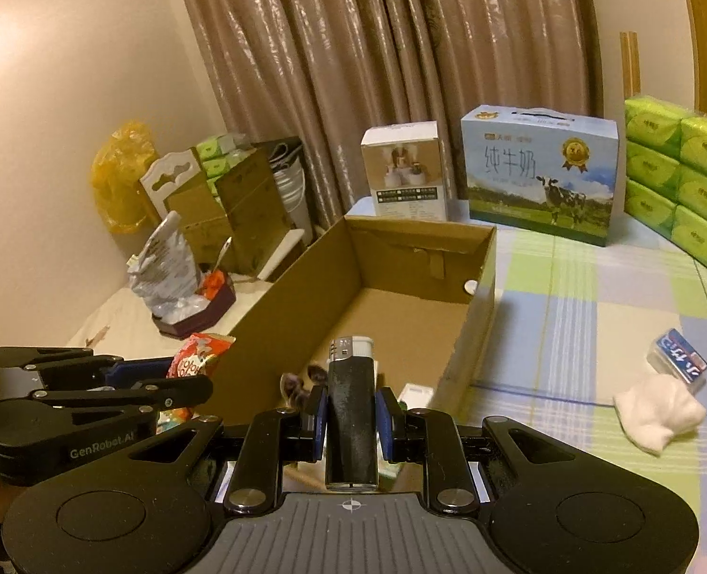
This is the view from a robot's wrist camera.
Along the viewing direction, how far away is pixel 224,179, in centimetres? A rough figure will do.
around 113 centimetres
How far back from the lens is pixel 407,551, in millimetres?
around 43 millimetres
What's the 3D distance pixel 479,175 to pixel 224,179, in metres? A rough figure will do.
around 0.87 metres
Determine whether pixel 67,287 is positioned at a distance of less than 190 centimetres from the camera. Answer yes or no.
yes
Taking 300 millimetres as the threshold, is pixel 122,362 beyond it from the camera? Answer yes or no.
no
